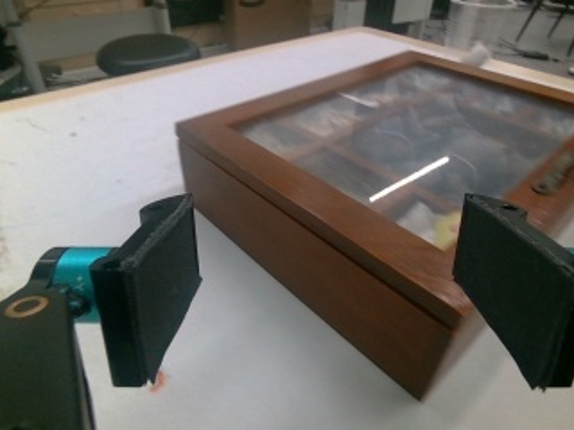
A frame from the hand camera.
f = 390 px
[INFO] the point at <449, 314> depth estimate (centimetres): 13.6
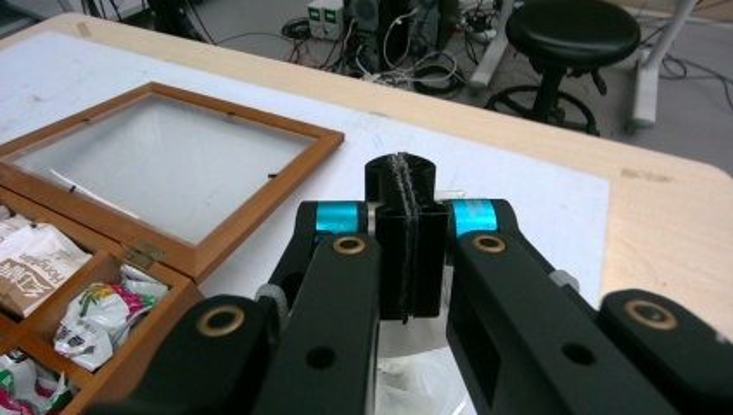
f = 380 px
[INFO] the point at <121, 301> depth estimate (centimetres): 21.6
